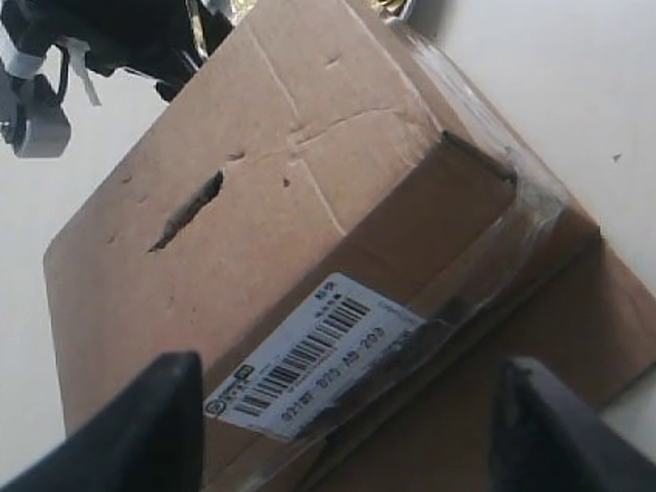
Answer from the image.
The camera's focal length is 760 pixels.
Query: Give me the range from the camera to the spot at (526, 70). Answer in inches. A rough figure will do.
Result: 14 in
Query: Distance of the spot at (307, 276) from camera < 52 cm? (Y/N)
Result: Y
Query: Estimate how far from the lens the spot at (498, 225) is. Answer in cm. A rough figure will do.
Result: 25 cm
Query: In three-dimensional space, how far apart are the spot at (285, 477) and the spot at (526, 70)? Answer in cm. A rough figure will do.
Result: 21 cm
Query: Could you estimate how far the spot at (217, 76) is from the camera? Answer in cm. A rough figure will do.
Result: 32 cm
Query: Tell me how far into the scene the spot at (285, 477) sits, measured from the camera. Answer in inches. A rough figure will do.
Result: 13 in
